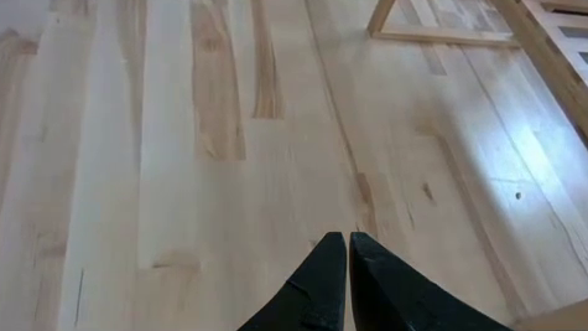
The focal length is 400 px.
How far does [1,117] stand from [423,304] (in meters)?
0.37

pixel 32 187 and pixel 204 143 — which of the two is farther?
pixel 204 143

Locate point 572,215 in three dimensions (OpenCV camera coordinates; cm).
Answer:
(29.8, 5.3, 41.1)

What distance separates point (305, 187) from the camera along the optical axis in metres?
0.36

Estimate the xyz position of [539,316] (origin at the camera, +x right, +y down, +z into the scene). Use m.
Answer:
(0.211, 0.130, 0.328)

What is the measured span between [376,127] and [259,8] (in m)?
0.21

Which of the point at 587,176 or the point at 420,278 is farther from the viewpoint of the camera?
the point at 587,176

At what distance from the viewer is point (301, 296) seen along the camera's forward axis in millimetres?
68

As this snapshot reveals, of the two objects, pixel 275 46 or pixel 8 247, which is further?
pixel 275 46

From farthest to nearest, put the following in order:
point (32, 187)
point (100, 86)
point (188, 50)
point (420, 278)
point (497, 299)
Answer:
point (188, 50) > point (100, 86) > point (497, 299) > point (32, 187) > point (420, 278)

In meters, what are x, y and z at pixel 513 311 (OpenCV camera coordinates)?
(0.189, 0.126, 0.331)

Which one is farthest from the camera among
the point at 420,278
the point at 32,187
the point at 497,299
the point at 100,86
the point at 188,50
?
the point at 188,50

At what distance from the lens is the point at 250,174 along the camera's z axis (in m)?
0.35

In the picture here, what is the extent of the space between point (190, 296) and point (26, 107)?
21.0 cm

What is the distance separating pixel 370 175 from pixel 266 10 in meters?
0.25

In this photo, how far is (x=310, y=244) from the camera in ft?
1.07

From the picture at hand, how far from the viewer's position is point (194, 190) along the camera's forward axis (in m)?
0.33

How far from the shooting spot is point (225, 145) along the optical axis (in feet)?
1.20

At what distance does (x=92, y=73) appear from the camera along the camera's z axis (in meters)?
0.38

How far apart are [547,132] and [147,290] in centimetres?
47.8

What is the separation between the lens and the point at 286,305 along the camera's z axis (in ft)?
0.21

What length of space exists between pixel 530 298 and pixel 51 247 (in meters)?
0.39

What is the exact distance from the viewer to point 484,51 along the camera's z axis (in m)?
0.55
